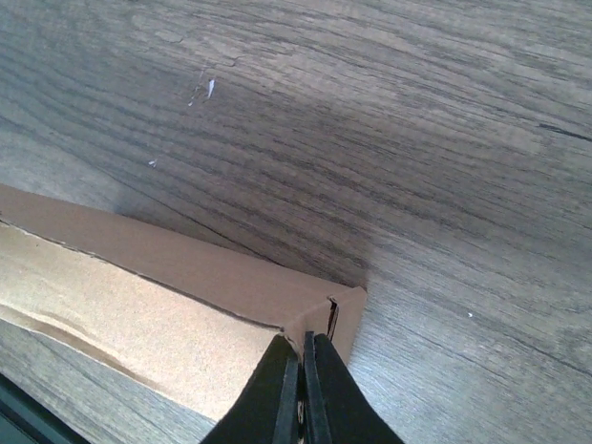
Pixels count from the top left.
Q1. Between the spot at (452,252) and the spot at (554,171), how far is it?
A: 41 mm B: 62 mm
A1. B

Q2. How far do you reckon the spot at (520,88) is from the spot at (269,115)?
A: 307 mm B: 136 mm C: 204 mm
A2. B

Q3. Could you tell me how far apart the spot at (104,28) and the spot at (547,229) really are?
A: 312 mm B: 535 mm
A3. A

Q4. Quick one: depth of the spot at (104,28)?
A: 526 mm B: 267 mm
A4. B

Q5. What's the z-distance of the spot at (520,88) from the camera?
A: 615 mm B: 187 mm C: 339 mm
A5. B

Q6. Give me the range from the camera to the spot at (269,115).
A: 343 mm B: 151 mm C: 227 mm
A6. C

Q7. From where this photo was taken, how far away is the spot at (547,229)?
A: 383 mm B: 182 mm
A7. B

